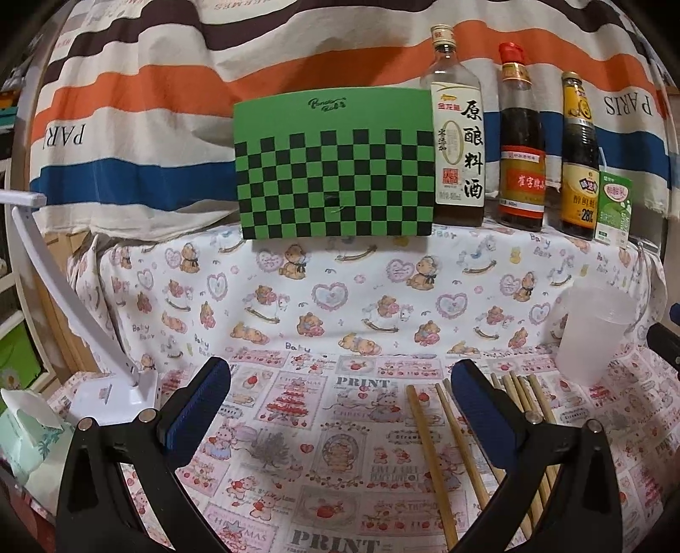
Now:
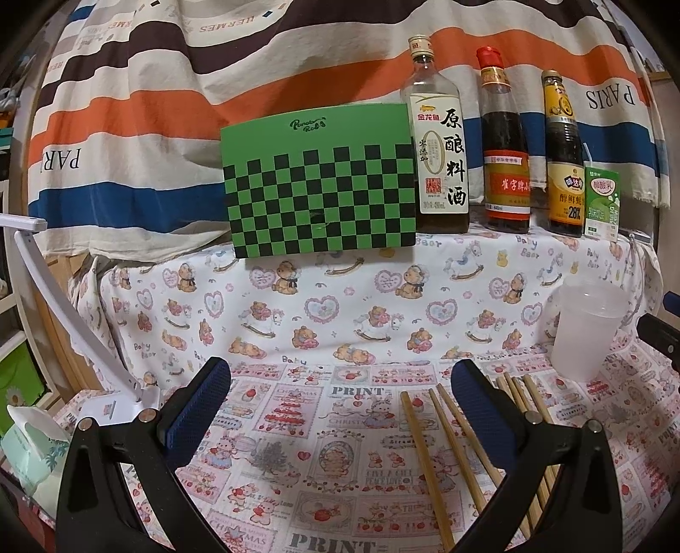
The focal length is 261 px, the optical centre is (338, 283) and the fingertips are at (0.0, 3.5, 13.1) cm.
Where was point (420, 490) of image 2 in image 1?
[425, 488]
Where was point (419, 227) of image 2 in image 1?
[434, 217]
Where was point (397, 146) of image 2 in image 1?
[418, 132]
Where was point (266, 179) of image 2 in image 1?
[279, 158]
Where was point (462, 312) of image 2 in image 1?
[471, 307]
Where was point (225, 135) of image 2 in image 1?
[238, 111]
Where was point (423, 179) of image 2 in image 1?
[441, 169]
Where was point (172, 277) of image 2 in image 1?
[174, 257]
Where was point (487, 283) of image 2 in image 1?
[498, 279]
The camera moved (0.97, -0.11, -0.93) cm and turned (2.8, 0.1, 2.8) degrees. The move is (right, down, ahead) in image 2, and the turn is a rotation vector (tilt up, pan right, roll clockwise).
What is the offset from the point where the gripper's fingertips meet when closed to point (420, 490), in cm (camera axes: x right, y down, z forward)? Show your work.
In image 1: (425, 488)
Lens distortion: too large to triangulate
Depth by eye ≈ 13.7 cm
Right of the camera ≈ 5.9 cm
Down from the camera ≈ 14.8 cm
From the fingertips = (right, down, depth) - fingertips = (5.9, 14.8, 13.7) - (0.0, 3.5, 13.1) = (5.9, 11.3, 0.6) cm
Between the fingers? no
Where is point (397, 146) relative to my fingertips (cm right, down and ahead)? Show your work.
In image 1: (418, 132)
Lens distortion: too large to triangulate
Depth by eye ≈ 19.8 cm
Right of the camera ≈ 5.0 cm
Down from the camera ≈ -11.8 cm
From the fingertips = (right, down, depth) - fingertips = (5.0, -11.8, 19.8) - (0.0, 3.5, 13.1) = (5.0, -15.3, 6.7) cm
Between the fingers? no
